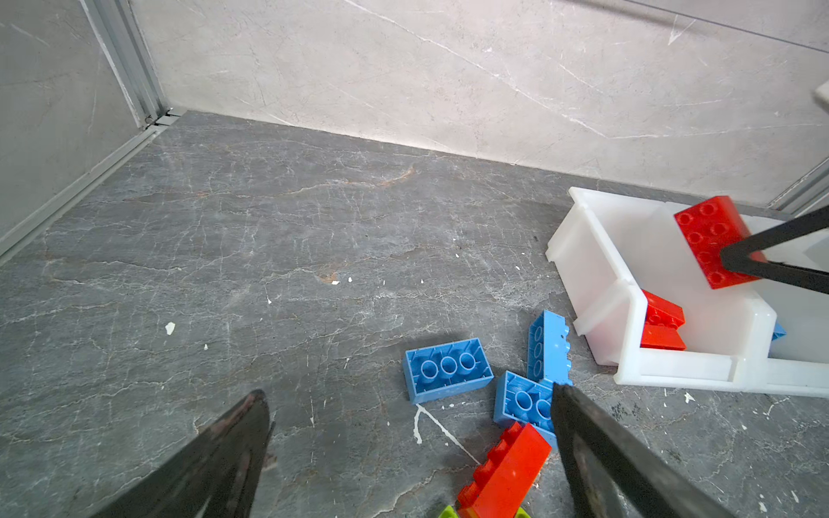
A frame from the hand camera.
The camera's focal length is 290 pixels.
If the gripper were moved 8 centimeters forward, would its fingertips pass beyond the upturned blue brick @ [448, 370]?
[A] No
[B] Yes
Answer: A
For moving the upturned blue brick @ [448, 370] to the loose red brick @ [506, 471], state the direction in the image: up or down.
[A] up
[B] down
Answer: B
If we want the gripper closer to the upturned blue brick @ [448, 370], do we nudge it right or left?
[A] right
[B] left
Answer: A
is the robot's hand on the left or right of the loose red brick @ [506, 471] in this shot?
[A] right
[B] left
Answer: B
